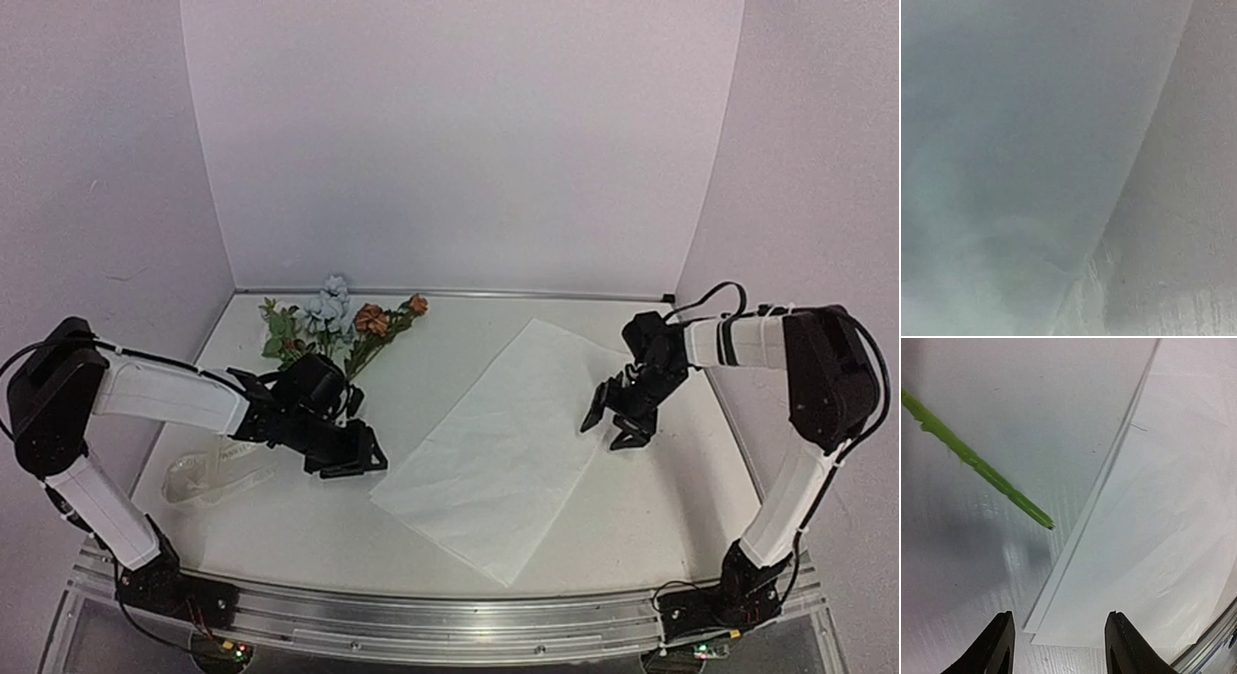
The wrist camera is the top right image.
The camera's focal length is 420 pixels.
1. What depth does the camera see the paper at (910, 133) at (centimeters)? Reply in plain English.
The paper at (910, 133) has a depth from the camera of 9.8 cm.
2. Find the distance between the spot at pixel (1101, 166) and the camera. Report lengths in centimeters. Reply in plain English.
The z-distance from the camera to the spot at pixel (1101, 166) is 9.2 cm.
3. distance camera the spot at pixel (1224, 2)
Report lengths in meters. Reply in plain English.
The spot at pixel (1224, 2) sits 0.072 m from the camera.
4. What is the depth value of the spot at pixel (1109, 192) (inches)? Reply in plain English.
From where the picture was taken, the spot at pixel (1109, 192) is about 3.7 in away.
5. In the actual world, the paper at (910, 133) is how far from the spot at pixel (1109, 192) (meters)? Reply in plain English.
The distance from the paper at (910, 133) to the spot at pixel (1109, 192) is 0.050 m.
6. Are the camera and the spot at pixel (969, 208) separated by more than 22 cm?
no
